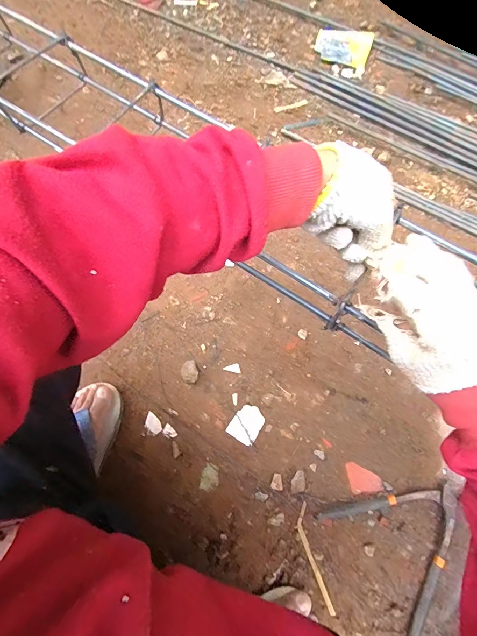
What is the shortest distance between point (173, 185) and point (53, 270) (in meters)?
0.086

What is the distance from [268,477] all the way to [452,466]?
1.077 ft

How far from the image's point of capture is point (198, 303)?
629 millimetres

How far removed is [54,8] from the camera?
34.94 inches

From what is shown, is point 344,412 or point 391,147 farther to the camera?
point 391,147

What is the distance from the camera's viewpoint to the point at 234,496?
1.698 feet

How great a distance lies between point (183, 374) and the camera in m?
0.570

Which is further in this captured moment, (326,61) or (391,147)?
(326,61)

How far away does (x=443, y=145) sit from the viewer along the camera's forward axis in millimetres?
731

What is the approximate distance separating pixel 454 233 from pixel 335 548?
61.6cm

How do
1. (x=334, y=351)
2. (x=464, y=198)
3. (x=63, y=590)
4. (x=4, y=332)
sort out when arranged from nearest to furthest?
1. (x=4, y=332)
2. (x=63, y=590)
3. (x=334, y=351)
4. (x=464, y=198)

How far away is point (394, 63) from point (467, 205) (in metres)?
0.426

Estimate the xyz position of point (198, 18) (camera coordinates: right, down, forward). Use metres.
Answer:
(-0.108, -0.809, 0.896)

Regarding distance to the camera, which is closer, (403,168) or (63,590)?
(63,590)

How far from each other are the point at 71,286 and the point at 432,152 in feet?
2.734

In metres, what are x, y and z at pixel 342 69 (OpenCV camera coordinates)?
(0.260, -0.620, 0.826)

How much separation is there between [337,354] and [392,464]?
0.194m

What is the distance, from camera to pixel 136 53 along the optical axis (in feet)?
2.766

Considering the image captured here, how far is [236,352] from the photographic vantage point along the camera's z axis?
597 mm

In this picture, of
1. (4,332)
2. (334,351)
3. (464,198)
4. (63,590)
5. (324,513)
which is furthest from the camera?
(464,198)

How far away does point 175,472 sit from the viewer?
0.532m

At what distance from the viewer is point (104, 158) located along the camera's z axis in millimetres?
185

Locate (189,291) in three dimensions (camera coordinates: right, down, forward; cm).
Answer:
(-9.6, -5.1, 63.8)
